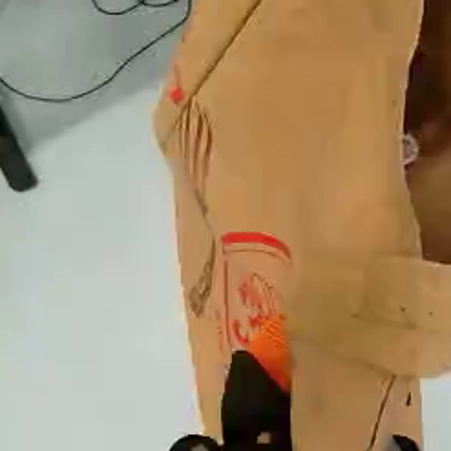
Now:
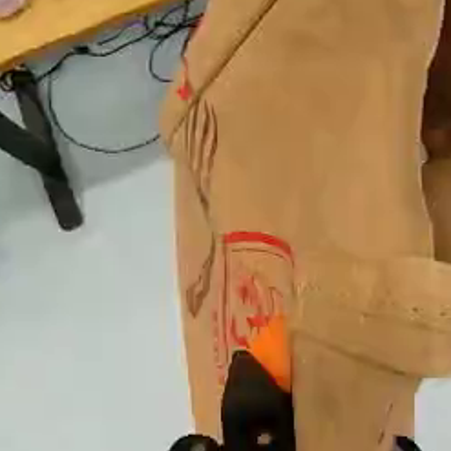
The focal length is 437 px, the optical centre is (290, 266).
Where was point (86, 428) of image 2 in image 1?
[66, 397]
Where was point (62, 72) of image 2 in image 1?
out of view
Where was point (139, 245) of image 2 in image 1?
[101, 202]
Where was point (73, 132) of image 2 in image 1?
[15, 81]
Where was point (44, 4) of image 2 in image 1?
out of view
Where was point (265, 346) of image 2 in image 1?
moved
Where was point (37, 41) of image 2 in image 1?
out of view
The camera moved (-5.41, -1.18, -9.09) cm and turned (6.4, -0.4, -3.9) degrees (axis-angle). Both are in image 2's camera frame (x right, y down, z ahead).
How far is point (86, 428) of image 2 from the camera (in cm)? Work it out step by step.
In image 1: (66, 397)
Lens distortion: small
With the camera's turn undone = (66, 397) rotated by (-6.4, 0.4, 3.9) degrees = (51, 435)
Disparity in x = 51 - 86 = -35 px
Pixels from centre = 51 - 290 = -239 px
Depth = (focal length * move right - pixels from centre * move ahead) / disparity = (437 * (-5.41) - (-239) * (-9.09)) / (-35) = (-2364.17 - 2172.51) / (-35) = -4536.68 / (-35) = 129.6 cm
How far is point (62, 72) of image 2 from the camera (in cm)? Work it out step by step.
In image 1: out of view, so can't triangulate
Depth by eye ~ 144.1 cm
